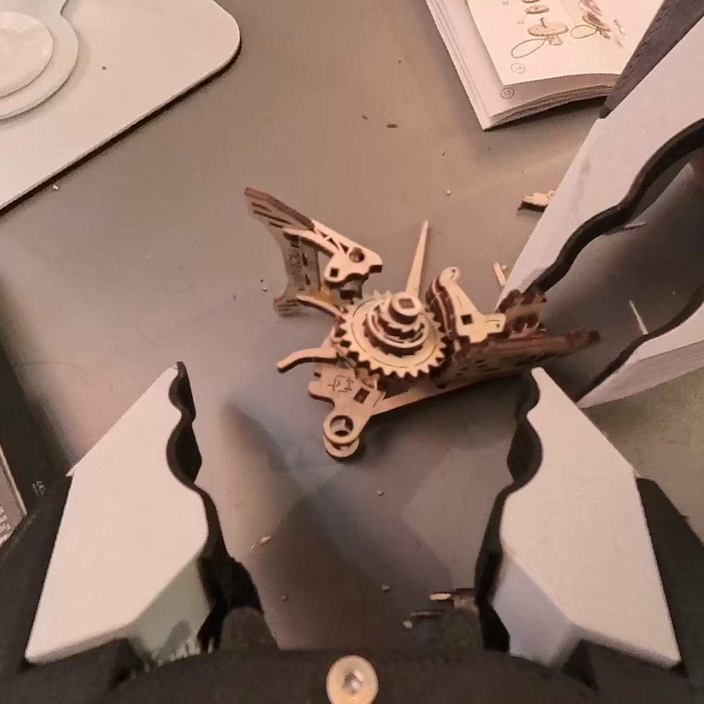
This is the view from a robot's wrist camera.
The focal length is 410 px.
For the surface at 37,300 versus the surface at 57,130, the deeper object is the surface at 57,130.
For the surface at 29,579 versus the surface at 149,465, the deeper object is the surface at 149,465.
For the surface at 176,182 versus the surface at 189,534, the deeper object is the surface at 176,182.
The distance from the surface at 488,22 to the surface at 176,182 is 17 centimeters.
